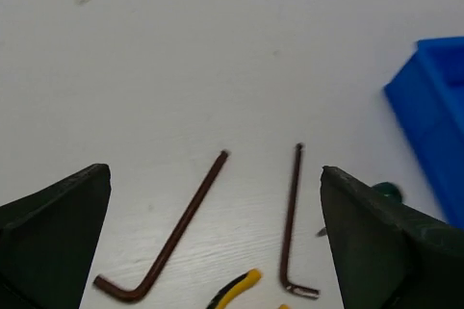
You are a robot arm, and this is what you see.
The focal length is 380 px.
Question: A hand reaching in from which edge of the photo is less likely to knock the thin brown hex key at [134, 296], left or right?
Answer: right

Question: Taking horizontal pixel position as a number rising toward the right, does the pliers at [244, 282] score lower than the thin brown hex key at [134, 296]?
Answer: no

